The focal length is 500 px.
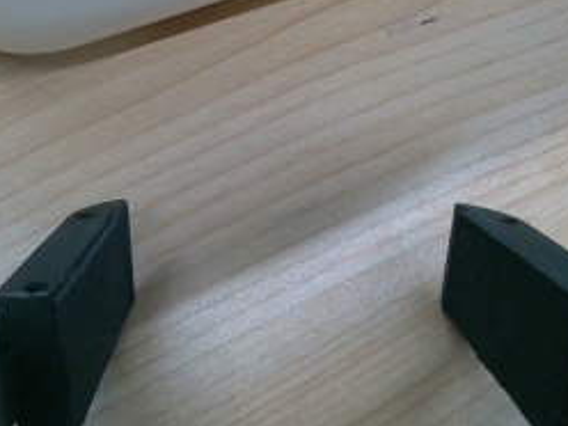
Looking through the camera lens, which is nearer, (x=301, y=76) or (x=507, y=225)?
(x=507, y=225)

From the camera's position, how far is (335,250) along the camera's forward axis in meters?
0.12

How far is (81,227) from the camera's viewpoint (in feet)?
0.26

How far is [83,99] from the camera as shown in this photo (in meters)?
0.13

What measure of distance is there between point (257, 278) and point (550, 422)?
6.0 centimetres

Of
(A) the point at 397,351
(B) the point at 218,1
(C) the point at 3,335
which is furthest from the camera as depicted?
(B) the point at 218,1

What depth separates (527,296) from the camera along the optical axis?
7.4cm

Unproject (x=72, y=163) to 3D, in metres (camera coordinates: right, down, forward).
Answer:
(-0.053, -0.012, 0.121)

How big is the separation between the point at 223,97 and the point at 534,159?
8.2cm

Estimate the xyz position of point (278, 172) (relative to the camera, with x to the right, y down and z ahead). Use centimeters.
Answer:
(-0.2, -1.0, 12.4)

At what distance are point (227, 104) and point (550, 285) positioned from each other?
0.297 ft

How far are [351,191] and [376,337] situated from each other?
36 millimetres

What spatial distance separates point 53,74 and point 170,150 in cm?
4.3

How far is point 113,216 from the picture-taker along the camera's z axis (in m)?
0.08

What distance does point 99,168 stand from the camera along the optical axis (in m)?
0.12

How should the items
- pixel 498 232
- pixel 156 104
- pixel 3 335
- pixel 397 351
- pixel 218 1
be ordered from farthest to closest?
pixel 218 1 > pixel 156 104 > pixel 397 351 > pixel 498 232 > pixel 3 335

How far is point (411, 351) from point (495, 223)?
0.118ft

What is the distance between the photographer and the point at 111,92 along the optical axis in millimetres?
132

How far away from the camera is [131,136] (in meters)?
0.13

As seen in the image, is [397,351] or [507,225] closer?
[507,225]

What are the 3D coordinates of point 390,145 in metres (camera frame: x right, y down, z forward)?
(0.027, -0.017, 0.131)

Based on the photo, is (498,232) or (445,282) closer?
(498,232)

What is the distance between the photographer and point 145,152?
0.12 meters
